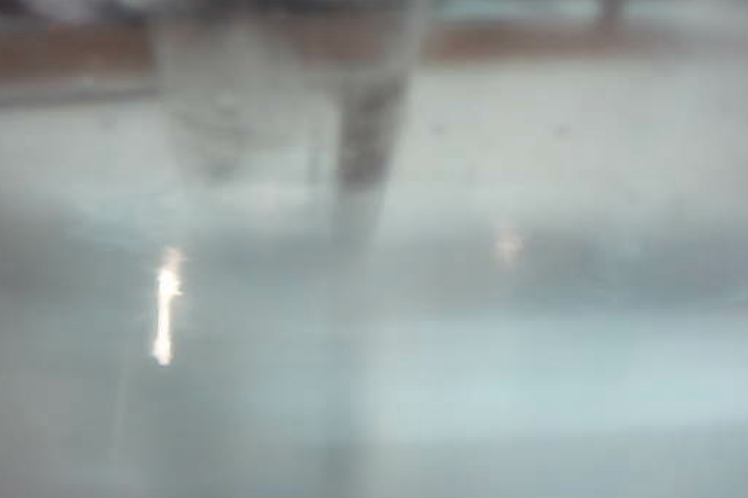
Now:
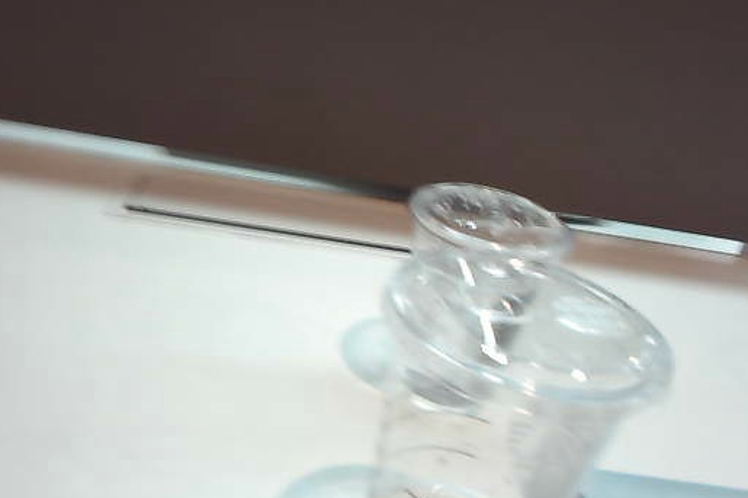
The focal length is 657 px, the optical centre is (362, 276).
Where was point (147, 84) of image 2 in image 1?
out of view
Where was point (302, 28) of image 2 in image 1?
out of view
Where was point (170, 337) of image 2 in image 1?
out of view
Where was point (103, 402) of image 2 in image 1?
out of view
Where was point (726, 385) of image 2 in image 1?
[655, 168]
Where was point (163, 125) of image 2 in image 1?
out of view
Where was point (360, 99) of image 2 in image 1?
out of view
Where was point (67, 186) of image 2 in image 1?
out of view
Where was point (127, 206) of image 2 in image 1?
out of view
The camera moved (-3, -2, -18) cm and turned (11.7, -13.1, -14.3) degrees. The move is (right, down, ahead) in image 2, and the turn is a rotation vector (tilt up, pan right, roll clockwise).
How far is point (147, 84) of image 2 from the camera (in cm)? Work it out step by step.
In image 1: out of view, so can't triangulate
Estimated depth ≈ 64.9 cm
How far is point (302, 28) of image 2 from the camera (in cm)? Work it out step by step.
In image 1: out of view, so can't triangulate
Estimated depth ≈ 62.9 cm
